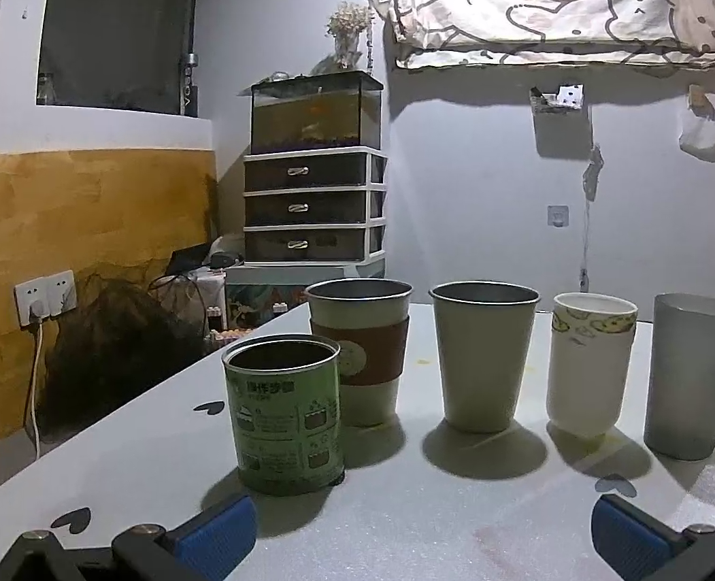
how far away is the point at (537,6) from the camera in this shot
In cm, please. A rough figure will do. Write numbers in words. One hundred fourteen centimetres.
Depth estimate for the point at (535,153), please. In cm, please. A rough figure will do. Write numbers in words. One hundred twenty-five centimetres.
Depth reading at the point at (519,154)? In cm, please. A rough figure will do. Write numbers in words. One hundred twenty-six centimetres.
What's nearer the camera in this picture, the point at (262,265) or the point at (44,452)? The point at (44,452).
